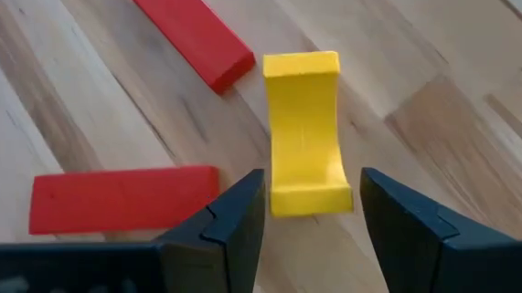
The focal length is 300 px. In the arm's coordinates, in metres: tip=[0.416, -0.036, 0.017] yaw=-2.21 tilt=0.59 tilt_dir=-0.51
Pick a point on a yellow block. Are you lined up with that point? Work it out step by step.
Yellow block: at (312, 189)
Where the gripper would land: (316, 180)
Gap right in the image ~ -0.001 m
Gap up in the image ~ -0.003 m
Image right, in the arm's axes = (cos(yaw), sin(yaw)) = (cos(-2.21), sin(-2.21)) = (-0.597, -0.803)
Image up, in the arm's axes = (-sin(yaw), cos(yaw)) = (0.803, -0.597)
Move = gap right * image right + gap up * image up = -0.001 * (-0.597, -0.803) + (-0.003) * (0.803, -0.597) = (-0.002, 0.003) m
Goal = tip + move = (0.416, -0.036) + (-0.002, 0.003) = (0.414, -0.033) m
Length of the move = sqrt((-0.002)**2 + 0.003**2) = 0.004 m
Lined up (within 0.02 m)? 0.004 < 0.02, so yes
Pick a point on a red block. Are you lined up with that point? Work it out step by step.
Red block: at (114, 201)
Where the gripper would land: (316, 180)
Gap right in the image ~ -0.083 m
Gap up in the image ~ -0.008 m
Image right, in the arm's axes = (cos(yaw), sin(yaw)) = (cos(-2.21), sin(-2.21)) = (-0.597, -0.803)
Image up, in the arm's axes = (-sin(yaw), cos(yaw)) = (0.803, -0.597)
Move = gap right * image right + gap up * image up = -0.083 * (-0.597, -0.803) + (-0.008) * (0.803, -0.597) = (0.043, 0.071) m
Goal = tip + move = (0.416, -0.036) + (0.043, 0.071) = (0.459, 0.035) m
Length of the move = sqrt(0.043**2 + 0.071**2) = 0.083 m
Lined up (within 0.02 m)? 0.083 >= 0.02, so no
